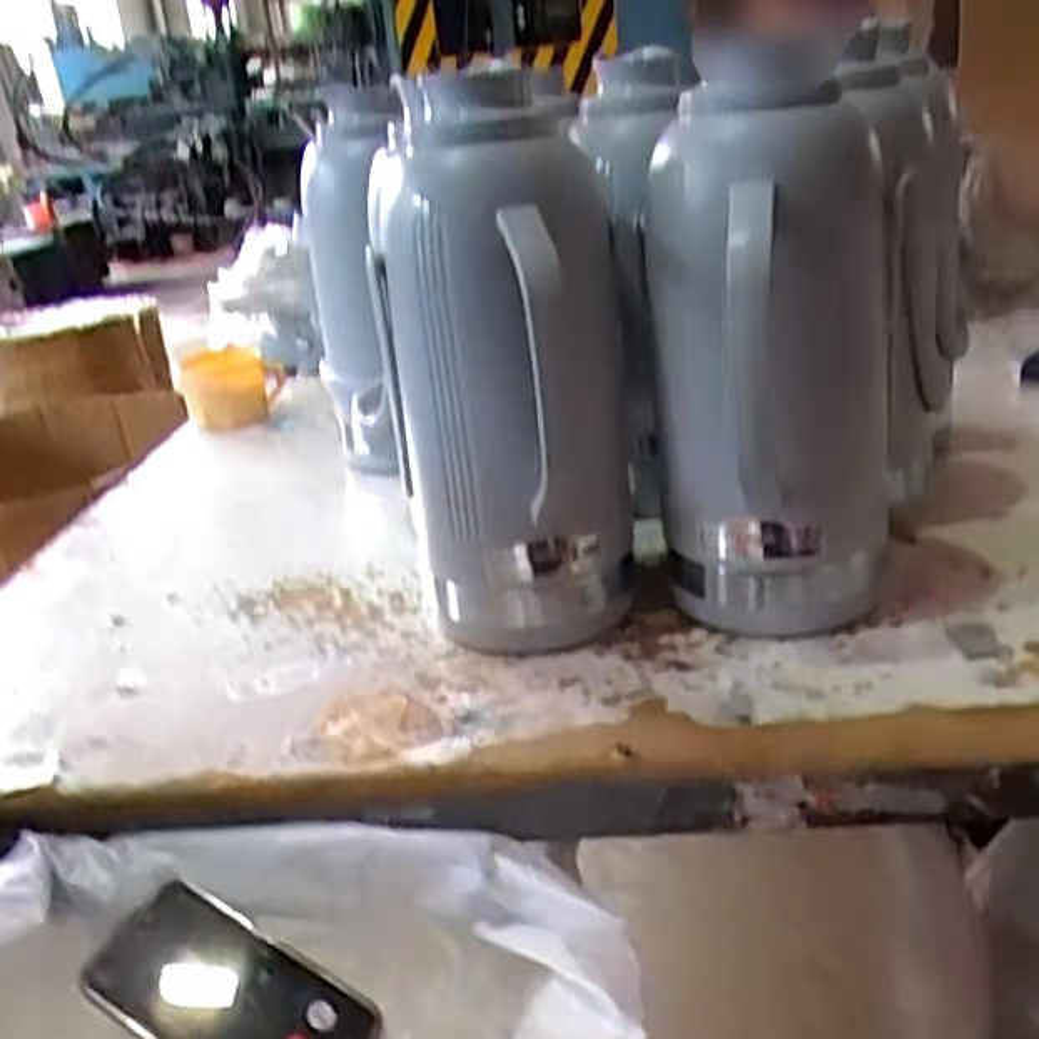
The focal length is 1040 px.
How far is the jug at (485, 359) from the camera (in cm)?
71.6
